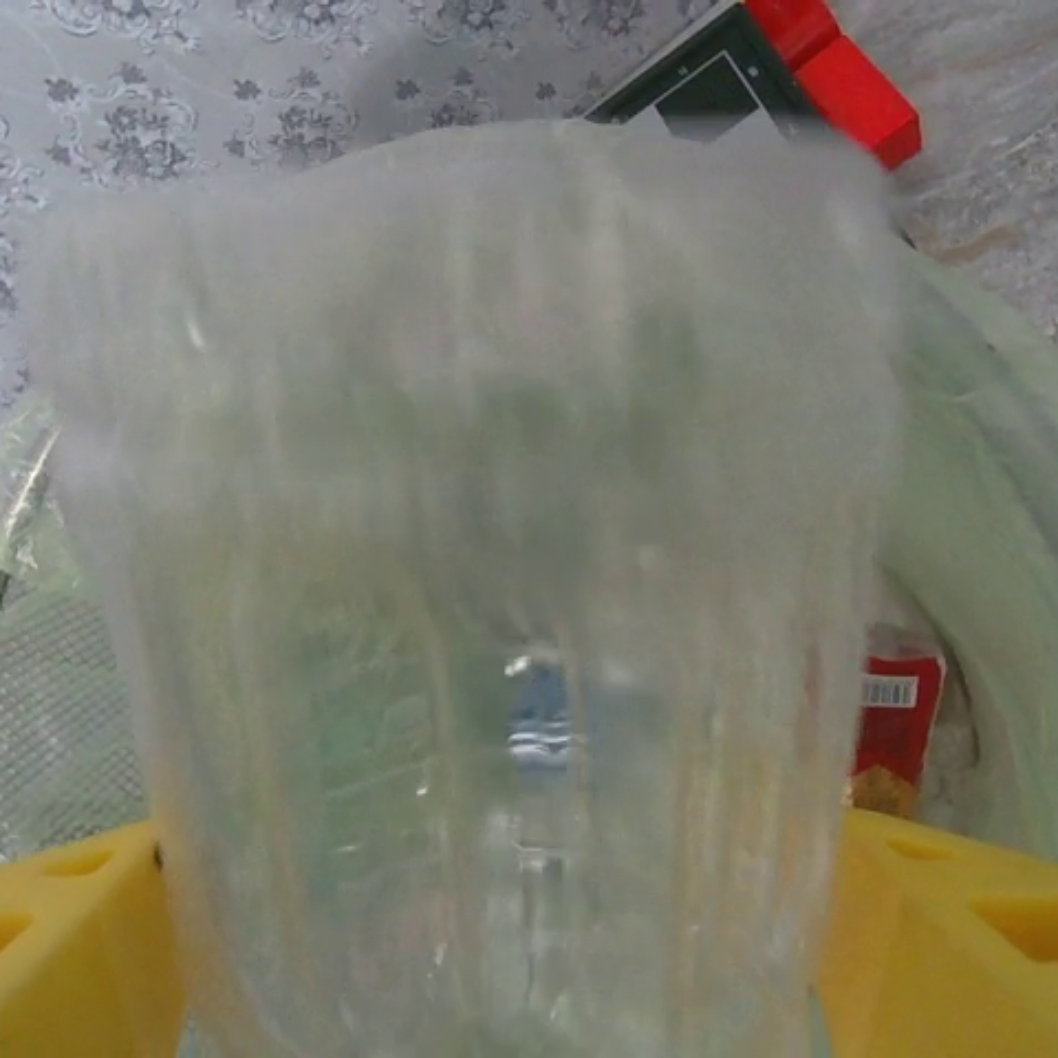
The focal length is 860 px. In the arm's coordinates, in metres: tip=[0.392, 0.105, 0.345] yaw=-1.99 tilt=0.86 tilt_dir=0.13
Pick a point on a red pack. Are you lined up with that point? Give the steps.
Red pack: pixel (900, 706)
Spot straight below the gripper: (499, 855)
Error right in the image: about 0.010 m
Error up in the image: about 0.027 m
Image right, in the arm's axes = (cos(yaw), sin(yaw)) = (cos(-1.99), sin(-1.99)) = (-0.407, -0.913)
Image up, in the arm's axes = (-sin(yaw), cos(yaw)) = (0.913, -0.407)
Move = error right * image right + error up * image up = 0.010 * (-0.407, -0.913) + 0.027 * (0.913, -0.407) = (0.021, -0.020) m
Goal = tip + move = (0.392, 0.105) + (0.021, -0.020) = (0.413, 0.085) m
Length of the move = sqrt(0.021^2 + (-0.020)^2) = 0.029 m
Lined up (within 0.02 m)? 0.029 >= 0.02, so no
